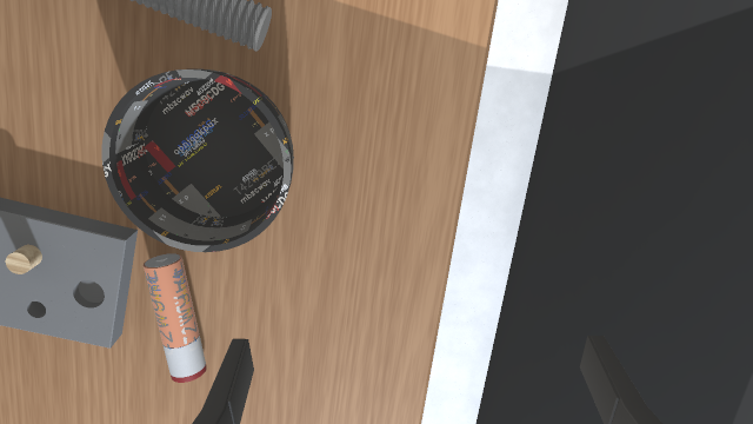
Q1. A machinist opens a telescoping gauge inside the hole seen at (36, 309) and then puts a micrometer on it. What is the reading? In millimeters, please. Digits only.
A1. 9

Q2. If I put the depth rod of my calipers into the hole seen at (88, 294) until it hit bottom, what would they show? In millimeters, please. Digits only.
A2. 6

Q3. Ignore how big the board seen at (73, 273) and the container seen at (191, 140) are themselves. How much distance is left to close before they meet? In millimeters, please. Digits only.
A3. 24

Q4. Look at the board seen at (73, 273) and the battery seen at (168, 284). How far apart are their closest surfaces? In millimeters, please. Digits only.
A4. 8

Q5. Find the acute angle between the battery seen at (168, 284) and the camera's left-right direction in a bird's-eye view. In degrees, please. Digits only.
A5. 85

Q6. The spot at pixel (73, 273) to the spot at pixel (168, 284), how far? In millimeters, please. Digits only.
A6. 46

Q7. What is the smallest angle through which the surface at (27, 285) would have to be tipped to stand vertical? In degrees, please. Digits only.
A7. 90

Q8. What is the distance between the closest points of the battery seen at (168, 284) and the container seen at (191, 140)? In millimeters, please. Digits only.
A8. 22

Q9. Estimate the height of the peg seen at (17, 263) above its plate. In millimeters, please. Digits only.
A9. 10

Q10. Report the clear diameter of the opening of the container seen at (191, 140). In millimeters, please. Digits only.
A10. 71

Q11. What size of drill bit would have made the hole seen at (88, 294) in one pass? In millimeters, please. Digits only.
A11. 15

